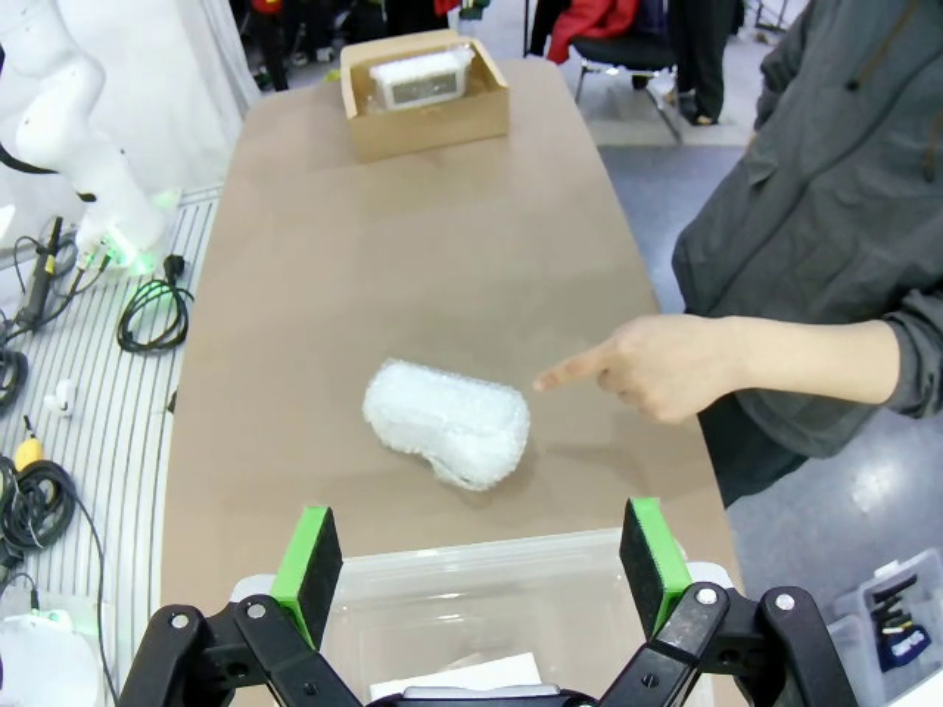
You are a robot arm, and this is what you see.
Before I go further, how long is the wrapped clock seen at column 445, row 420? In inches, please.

6.1 inches

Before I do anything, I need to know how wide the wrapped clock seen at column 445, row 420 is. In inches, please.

3.6 inches

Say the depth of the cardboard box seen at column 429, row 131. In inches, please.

30.0 inches

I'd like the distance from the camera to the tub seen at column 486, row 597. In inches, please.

18.5 inches

